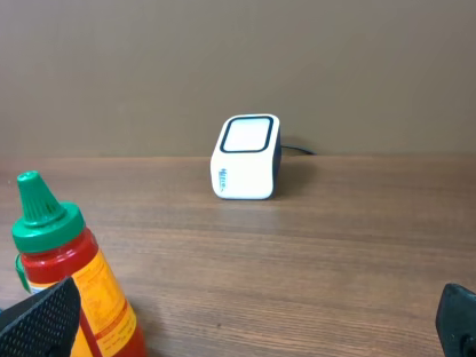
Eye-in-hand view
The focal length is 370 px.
Relative to the bottle @ (54, 239), does the white cube scanner belong to the background or the foreground of the shot?
A: the foreground B: the background
B: the background
Which way, right or left, should the view swing so the shot moves off the bottle @ (54, 239) and onto the white cube scanner?
A: right B: left
A: right
Which side of the white cube scanner, left or right as the camera sees it, would you poke so that it slides farther from the bottle @ (54, 239)?
A: left B: right
A: left
